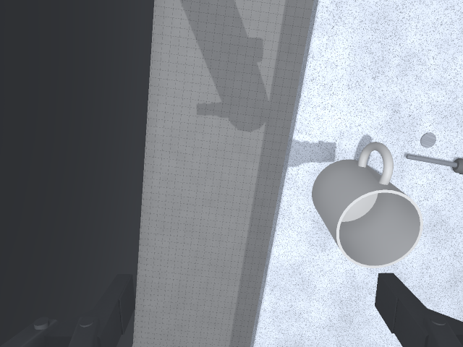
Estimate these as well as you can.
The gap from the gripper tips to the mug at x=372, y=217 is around 36.3 centimetres.
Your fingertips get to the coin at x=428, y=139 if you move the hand 24.2 centimetres right, 0.8 centimetres up and 32.2 centimetres forward.
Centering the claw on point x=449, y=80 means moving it 25.7 centimetres right and 8.1 centimetres up.
